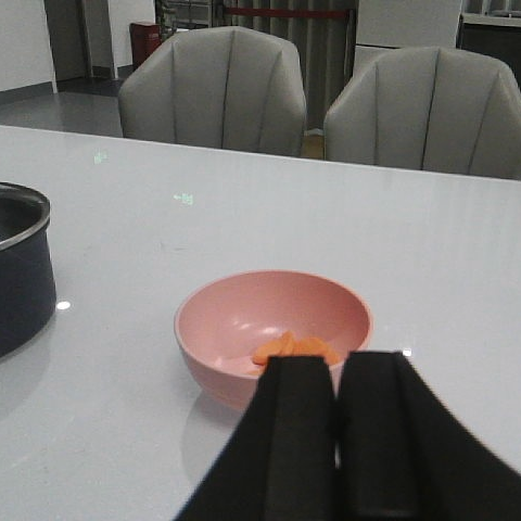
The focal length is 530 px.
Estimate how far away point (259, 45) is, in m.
1.361
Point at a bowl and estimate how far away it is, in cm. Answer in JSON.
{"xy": [236, 314], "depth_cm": 42.8}
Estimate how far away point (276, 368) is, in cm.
11.1
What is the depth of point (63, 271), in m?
0.532
